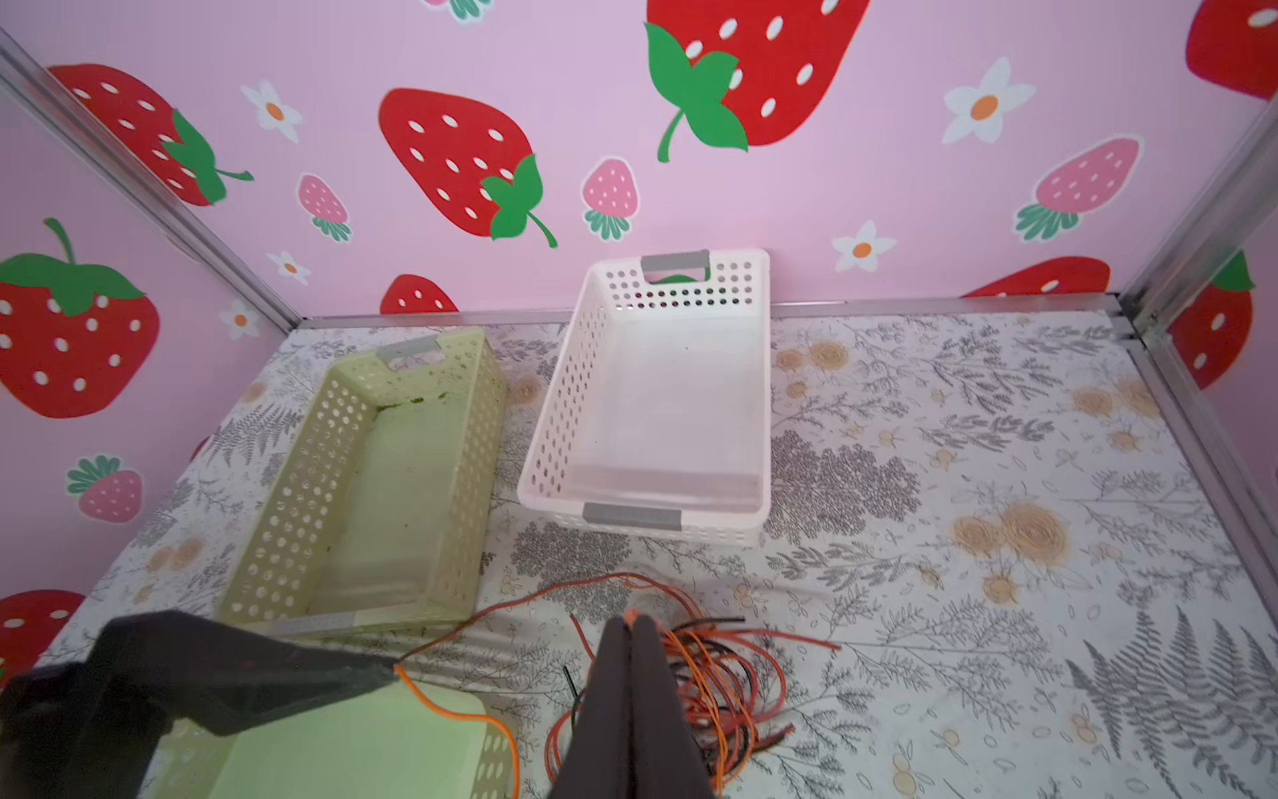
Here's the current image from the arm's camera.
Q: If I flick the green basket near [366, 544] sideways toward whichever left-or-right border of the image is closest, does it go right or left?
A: Left
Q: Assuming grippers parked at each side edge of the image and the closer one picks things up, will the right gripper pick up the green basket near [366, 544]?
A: No
